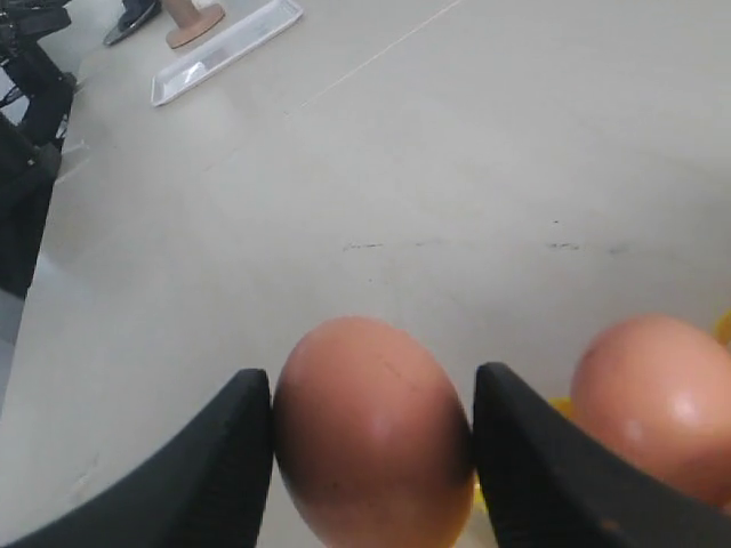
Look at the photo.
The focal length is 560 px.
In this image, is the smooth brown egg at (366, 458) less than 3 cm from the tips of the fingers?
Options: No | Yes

Yes

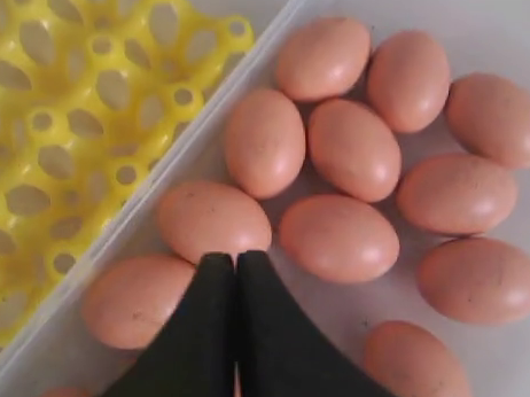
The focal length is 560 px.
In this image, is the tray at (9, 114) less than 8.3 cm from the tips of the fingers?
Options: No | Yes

No

